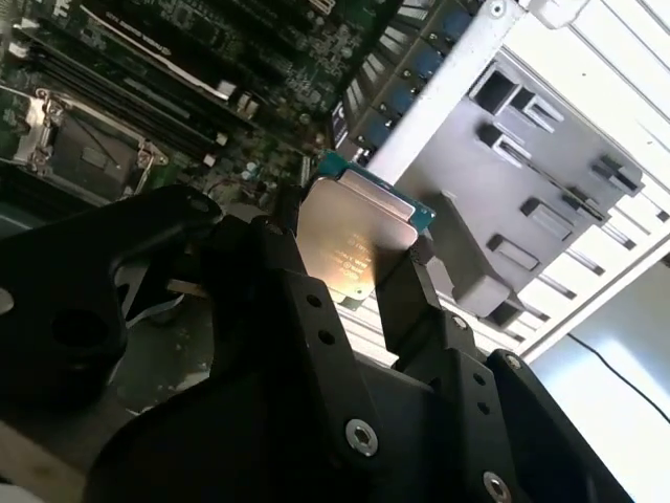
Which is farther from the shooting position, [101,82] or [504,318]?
[504,318]

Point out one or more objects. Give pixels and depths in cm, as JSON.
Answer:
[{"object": "cpu", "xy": [351, 239], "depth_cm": 14.4}]

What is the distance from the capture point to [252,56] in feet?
1.00

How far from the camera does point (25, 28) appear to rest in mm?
273

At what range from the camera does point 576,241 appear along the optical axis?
0.43 metres

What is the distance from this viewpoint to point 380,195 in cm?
14.0

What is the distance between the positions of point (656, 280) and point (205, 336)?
563mm

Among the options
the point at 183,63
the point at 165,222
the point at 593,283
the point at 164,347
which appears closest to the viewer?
the point at 165,222

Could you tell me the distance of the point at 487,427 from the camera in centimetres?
7.8

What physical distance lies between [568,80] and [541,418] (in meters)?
0.34

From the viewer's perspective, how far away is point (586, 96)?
355 mm

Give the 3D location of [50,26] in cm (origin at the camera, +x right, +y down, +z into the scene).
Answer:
(-20.0, -15.8, 28.9)

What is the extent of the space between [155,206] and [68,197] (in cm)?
32.4

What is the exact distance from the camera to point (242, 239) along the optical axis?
0.11 m

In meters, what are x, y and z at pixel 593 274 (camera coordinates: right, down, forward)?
(0.288, 0.026, 0.457)

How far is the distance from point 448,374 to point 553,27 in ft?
0.63

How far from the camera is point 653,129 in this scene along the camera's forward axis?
0.37 m

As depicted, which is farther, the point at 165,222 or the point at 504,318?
the point at 504,318
